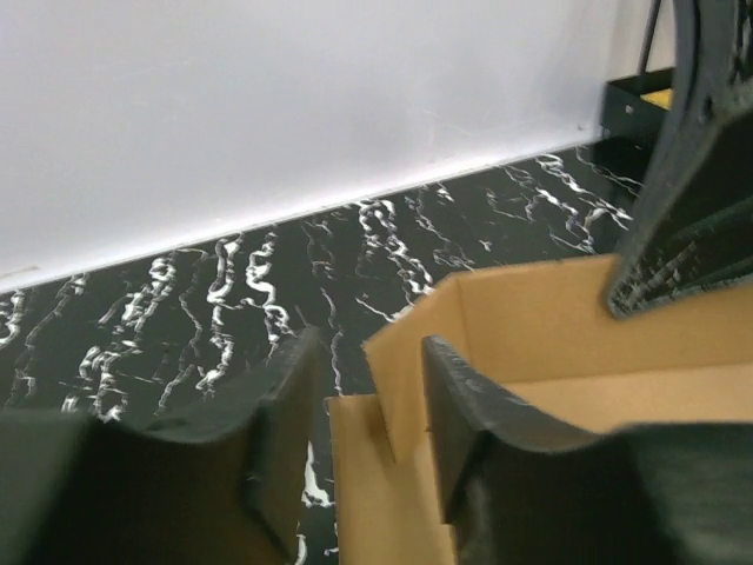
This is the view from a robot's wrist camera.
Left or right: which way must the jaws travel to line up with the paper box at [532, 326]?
right
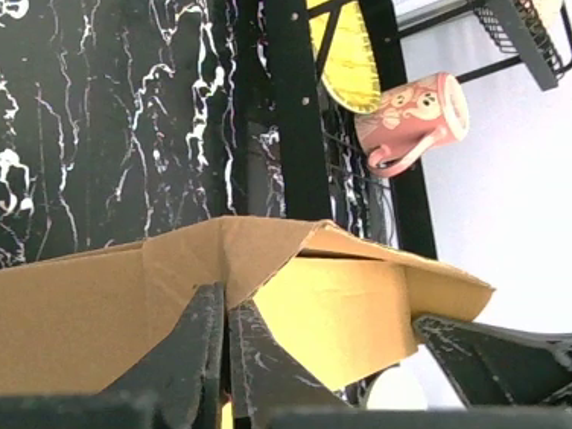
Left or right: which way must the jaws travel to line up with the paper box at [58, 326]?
left
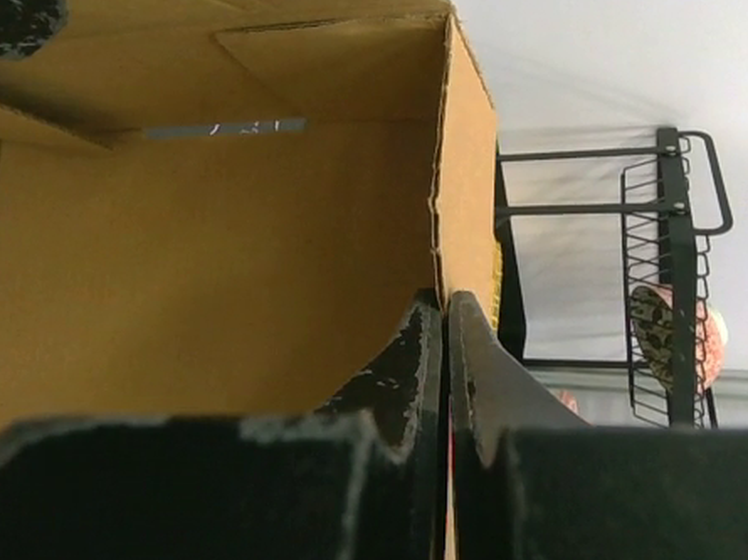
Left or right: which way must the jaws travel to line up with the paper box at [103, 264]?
left
